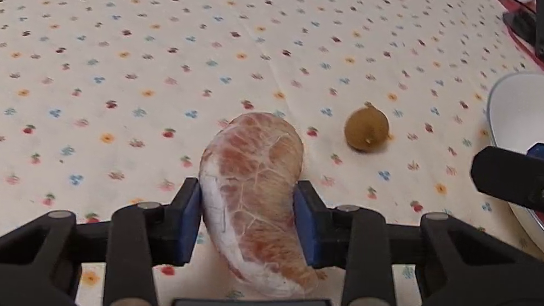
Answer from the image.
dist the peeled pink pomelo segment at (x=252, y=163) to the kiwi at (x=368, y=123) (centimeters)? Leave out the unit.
10.6

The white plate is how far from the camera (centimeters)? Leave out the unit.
27.2

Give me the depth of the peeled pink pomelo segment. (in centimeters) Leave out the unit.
16.0

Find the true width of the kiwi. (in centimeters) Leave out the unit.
2.9

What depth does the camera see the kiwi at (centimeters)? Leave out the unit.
24.0

